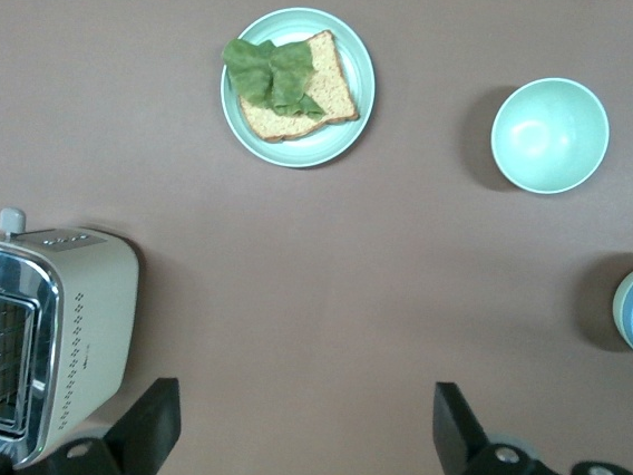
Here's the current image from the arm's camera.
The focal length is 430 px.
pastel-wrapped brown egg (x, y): Can't see any pastel-wrapped brown egg
the green bowl camera depth (meters): 0.519
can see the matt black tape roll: No
